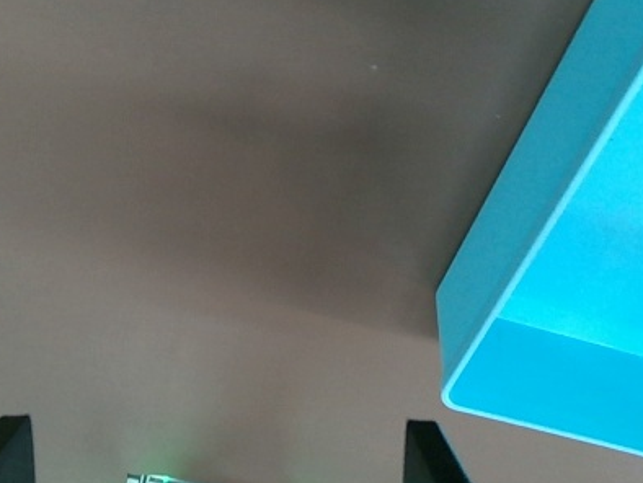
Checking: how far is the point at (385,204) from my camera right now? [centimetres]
Around 45.8 centimetres.
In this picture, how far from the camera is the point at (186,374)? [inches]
It's 21.9 inches away.
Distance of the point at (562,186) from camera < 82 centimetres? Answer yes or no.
Yes.
